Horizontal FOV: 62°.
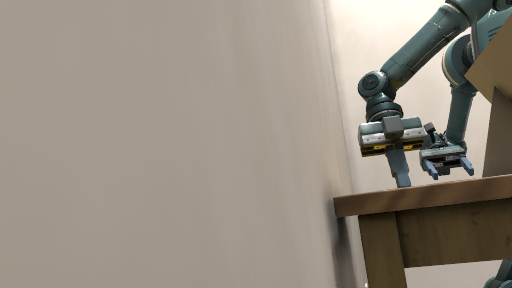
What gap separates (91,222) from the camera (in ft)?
0.231

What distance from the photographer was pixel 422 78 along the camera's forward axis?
2300 mm

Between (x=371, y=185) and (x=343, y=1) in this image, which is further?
(x=343, y=1)

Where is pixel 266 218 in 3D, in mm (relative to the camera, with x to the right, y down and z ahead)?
(5, 34, 194)

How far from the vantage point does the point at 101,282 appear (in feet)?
0.231

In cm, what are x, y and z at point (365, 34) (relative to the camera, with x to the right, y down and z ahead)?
(61.4, -61.4, 240.9)

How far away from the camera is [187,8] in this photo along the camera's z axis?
134 millimetres

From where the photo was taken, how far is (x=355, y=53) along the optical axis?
2407mm

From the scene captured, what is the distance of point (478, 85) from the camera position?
0.870 metres

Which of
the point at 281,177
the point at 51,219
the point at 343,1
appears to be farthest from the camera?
the point at 343,1

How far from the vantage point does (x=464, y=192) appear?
460 mm

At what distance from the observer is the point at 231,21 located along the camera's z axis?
18.8cm

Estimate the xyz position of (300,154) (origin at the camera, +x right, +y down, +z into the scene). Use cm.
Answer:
(3.6, 0.9, 34.9)

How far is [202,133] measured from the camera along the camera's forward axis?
0.129m

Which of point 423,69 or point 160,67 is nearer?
point 160,67

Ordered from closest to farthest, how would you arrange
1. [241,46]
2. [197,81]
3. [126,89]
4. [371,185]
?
[126,89], [197,81], [241,46], [371,185]

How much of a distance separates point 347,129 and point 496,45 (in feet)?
5.443

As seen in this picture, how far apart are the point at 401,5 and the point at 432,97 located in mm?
549

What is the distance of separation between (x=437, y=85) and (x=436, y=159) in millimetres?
1230

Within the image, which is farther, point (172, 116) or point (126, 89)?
point (172, 116)

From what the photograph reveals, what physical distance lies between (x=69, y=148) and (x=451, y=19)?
861 millimetres

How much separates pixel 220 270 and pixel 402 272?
1.346 ft

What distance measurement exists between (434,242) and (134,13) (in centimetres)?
47.5
